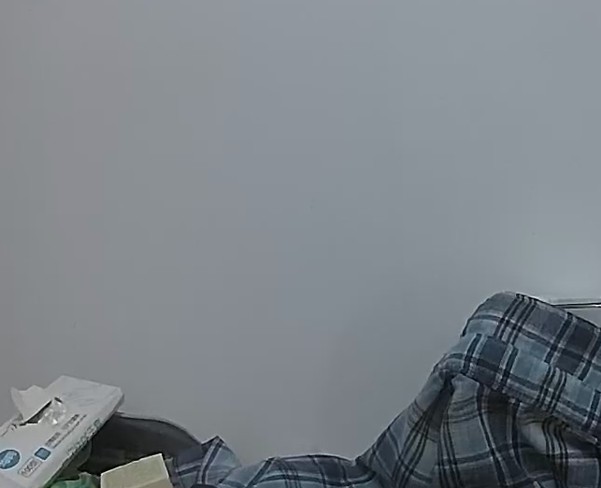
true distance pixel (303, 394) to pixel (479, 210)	10.1 inches
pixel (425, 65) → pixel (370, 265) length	8.3 inches
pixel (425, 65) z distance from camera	22.1 inches
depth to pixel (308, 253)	22.8 inches
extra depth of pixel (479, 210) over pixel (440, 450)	6.2 inches
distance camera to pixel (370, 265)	22.2 inches
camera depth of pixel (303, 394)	22.6 inches
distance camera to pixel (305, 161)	23.0 inches
